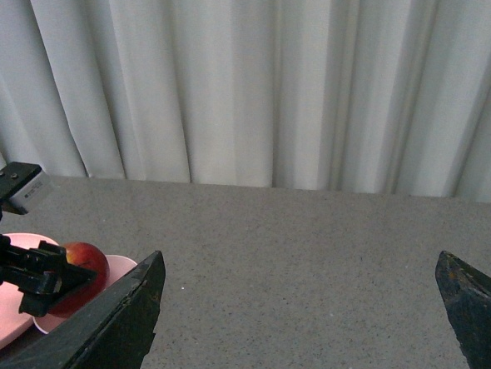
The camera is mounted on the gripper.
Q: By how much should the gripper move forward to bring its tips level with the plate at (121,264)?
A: That'd be 0.254 metres.
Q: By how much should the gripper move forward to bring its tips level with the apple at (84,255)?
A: That'd be 0.210 metres.
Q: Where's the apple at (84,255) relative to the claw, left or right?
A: I'd say left.
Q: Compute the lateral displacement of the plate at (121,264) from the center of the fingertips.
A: About 0.205 metres left, I think.
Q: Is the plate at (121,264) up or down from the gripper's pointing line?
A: Move the gripper down.
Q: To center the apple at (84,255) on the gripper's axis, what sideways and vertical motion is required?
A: Move 0.218 metres left and 0.189 metres down.
